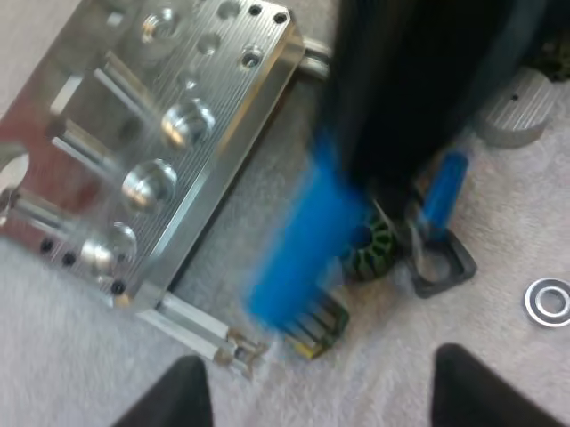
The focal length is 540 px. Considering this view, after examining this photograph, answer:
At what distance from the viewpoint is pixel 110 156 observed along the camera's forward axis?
0.39 m

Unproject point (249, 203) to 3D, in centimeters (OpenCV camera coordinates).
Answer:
(-3.5, -1.6, 41.6)

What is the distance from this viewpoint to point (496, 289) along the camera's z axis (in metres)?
0.34

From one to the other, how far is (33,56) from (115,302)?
0.964 ft

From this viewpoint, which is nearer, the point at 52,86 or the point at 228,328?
the point at 228,328

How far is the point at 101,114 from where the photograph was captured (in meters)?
0.40

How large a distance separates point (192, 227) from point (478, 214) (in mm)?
196

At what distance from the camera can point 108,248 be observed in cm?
37.0

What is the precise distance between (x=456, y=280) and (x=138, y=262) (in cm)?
20.7

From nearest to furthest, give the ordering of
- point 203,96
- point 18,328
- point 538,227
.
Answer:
1. point 538,227
2. point 203,96
3. point 18,328

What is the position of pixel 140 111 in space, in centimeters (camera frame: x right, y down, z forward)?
(-11.3, -8.2, 39.7)

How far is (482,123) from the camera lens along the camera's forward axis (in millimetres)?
373

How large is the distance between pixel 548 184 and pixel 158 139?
0.27 meters

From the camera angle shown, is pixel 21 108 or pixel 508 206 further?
pixel 21 108

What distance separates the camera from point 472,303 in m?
0.35

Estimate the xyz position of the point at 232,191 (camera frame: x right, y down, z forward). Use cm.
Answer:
(-4.9, -2.5, 42.2)

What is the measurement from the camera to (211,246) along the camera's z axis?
0.41 m

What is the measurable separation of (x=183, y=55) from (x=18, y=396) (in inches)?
11.27

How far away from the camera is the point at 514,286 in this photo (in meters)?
0.34

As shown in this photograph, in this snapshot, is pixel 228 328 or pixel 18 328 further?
pixel 18 328

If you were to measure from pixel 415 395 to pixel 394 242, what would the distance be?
0.10m

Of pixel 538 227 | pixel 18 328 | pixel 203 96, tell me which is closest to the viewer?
pixel 538 227

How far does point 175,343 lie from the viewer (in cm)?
39.6
